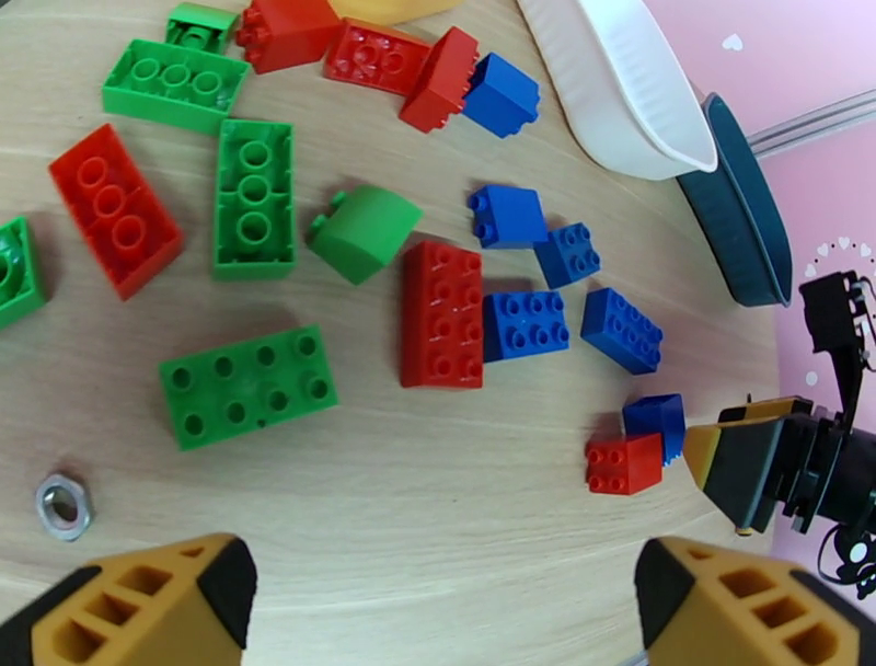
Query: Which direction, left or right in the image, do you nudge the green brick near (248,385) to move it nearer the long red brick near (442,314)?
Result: right
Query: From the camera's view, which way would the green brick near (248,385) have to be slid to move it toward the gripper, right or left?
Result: right
